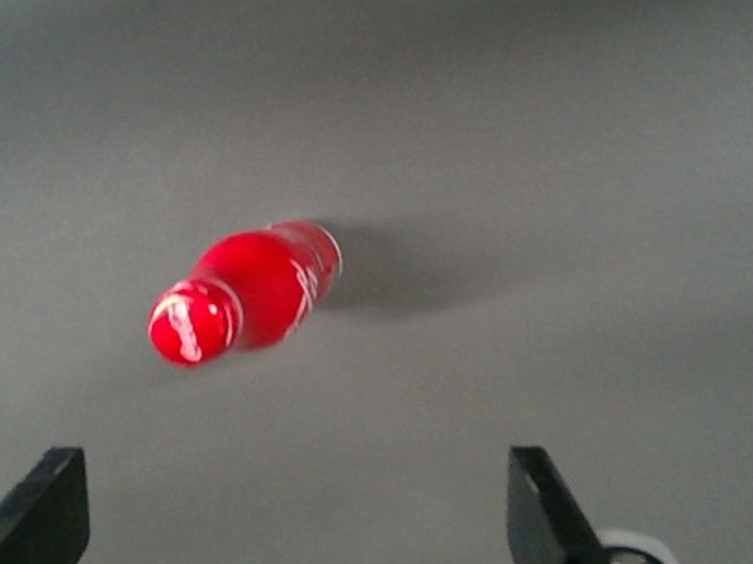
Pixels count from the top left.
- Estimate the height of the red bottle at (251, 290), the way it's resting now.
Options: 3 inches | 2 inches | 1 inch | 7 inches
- 7 inches
